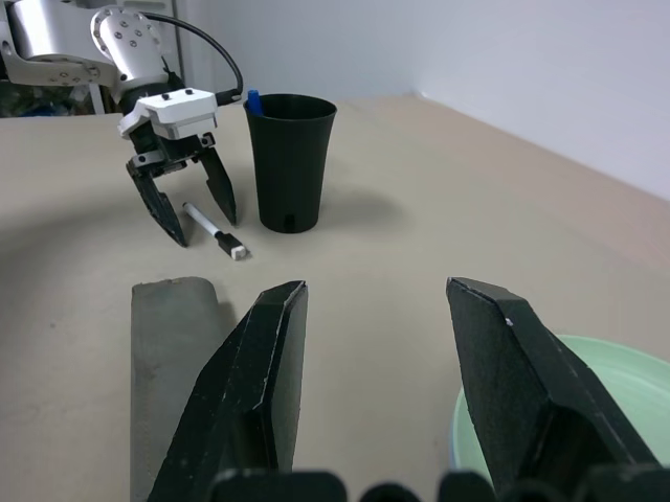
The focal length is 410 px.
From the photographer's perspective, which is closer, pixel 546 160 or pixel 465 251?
pixel 465 251

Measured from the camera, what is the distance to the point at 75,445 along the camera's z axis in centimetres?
21.4

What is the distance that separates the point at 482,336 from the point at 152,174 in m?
0.35

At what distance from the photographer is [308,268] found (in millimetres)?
358

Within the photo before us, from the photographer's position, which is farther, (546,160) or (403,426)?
(546,160)

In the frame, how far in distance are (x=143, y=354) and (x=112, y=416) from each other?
3.9 cm

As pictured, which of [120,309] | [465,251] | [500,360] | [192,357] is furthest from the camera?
[465,251]

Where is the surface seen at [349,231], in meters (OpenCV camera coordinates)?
(0.020, -0.017, 0.414)

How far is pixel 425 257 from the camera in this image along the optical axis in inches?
15.19

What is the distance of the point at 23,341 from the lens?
0.27m

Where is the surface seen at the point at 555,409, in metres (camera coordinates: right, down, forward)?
(0.034, 0.024, 0.061)

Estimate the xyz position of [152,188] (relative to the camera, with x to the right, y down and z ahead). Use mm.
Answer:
(-156, -53, 364)

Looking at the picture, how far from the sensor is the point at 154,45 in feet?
1.21

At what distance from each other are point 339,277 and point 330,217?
10.2 centimetres

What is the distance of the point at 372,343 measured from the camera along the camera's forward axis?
0.29 meters

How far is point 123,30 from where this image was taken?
35.1 cm

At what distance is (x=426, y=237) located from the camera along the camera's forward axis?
1.367 ft

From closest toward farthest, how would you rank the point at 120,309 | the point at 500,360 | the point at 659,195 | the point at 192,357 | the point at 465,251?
the point at 500,360
the point at 192,357
the point at 120,309
the point at 465,251
the point at 659,195

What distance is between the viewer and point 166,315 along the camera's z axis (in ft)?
0.85

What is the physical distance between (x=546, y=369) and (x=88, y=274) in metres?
0.35

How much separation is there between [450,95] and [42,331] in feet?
2.61

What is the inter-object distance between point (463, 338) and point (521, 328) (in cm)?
2.3
